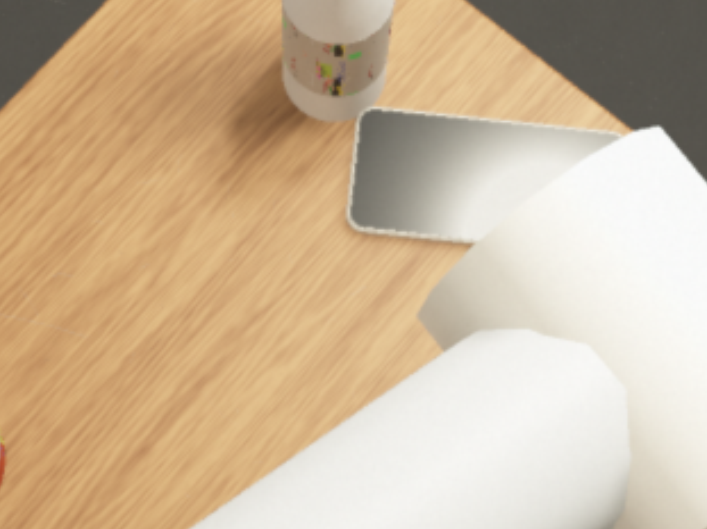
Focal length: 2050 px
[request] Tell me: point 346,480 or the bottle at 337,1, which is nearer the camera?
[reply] point 346,480
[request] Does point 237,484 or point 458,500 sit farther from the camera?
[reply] point 237,484
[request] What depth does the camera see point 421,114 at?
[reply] roughly 117.8 centimeters
